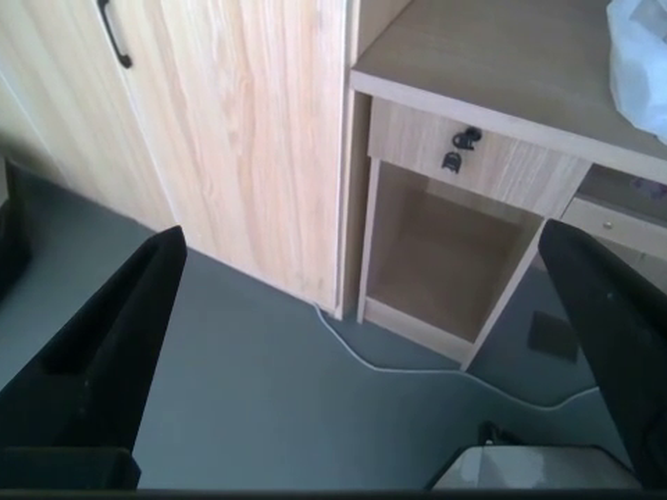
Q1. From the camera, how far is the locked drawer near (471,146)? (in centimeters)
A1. Around 61.6 cm

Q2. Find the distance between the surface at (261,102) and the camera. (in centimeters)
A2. Around 72.2 cm

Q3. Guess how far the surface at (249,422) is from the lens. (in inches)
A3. Around 39.1 in

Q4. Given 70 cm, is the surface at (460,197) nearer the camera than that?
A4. No

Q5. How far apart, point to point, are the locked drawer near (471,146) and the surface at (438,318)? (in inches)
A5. Around 19.8 in

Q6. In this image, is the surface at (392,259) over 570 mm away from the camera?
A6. Yes

